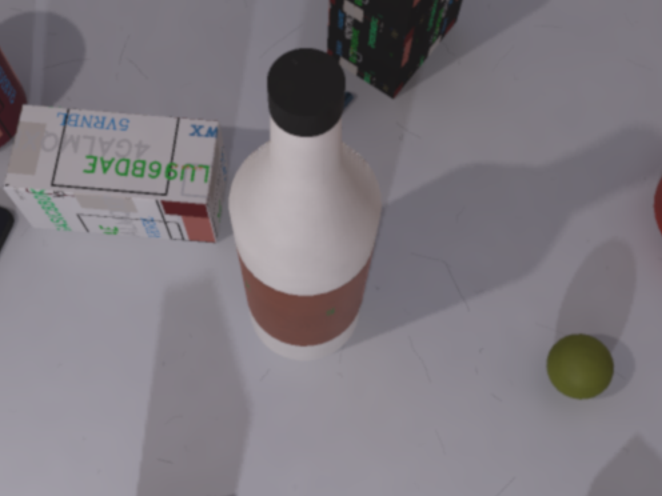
**Checking: how far is pixel (x=357, y=20) from my camera right now? Roughly is fine. Reply in plain English.**
Maybe 614 millimeters.

**Need depth of the box at pixel (x=118, y=174) from the camera. Roughly is fine. Reply in plain English.**
It's roughly 568 millimeters from the lens.

**Calculate the distance from pixel (x=187, y=154) to the bottle at pixel (x=304, y=214). Roughly is fine. Reply in plain English.**
About 200 millimeters.

**Is it pixel (x=308, y=136) or the bottle at pixel (x=304, y=214) that's farther from the camera? Reply in plain English.**
I think the bottle at pixel (x=304, y=214).

**What's the range from the camera to pixel (x=370, y=332)? Roughly is fine. Reply in plain English.**
Pixel (x=370, y=332) sits about 610 millimeters away.

